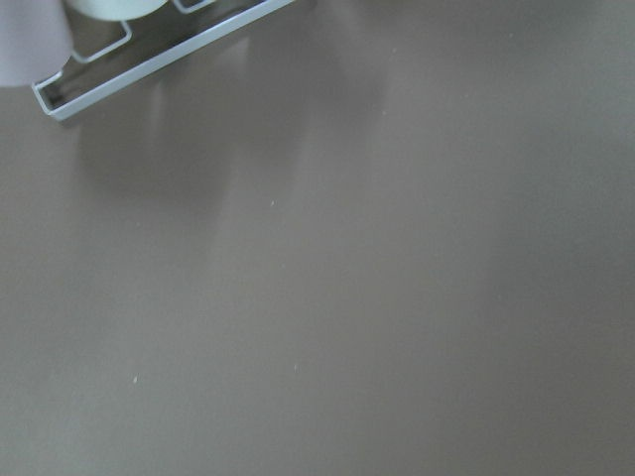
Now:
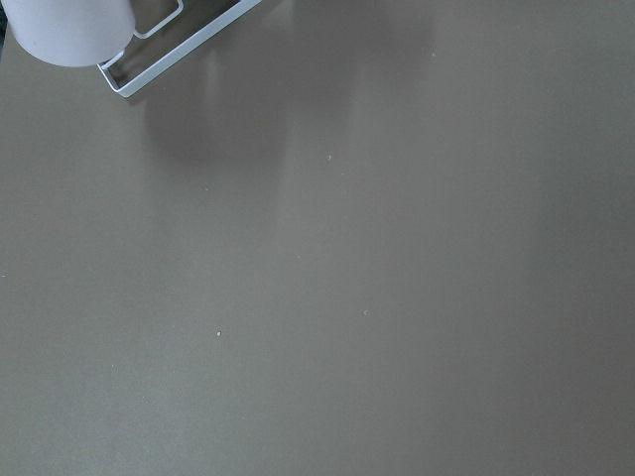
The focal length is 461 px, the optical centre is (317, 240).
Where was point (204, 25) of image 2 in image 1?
[152, 56]
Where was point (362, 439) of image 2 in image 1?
out of view
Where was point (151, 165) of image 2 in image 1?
[80, 193]
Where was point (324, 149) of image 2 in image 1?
[265, 195]
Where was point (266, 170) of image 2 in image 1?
[202, 210]
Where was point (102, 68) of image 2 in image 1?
[37, 87]
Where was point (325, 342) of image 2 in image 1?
[248, 397]
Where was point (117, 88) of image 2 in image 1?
[51, 110]
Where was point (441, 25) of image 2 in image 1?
[390, 84]
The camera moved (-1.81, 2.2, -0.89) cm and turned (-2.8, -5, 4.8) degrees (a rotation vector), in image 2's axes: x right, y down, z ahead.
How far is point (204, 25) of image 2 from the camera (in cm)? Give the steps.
Same point in image 1: (152, 56)
Lens distortion: small
Without the rotation = (152, 56) rotated by (2.8, 5, -4.8) degrees = (178, 48)
Disparity in x = 178 - 204 = -26 px
Pixels from centre = 178 - 317 = -139 px
Depth = (focal length * move right - pixels from centre * move ahead) / disparity = (461 * (-1.81) - (-139) * (-0.89)) / (-26) = (-834.41 - 123.71) / (-26) = -958.12 / (-26) = 36.9 cm
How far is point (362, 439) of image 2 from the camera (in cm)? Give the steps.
Same point in image 1: out of view, so can't triangulate
Depth ~ 34.6 cm
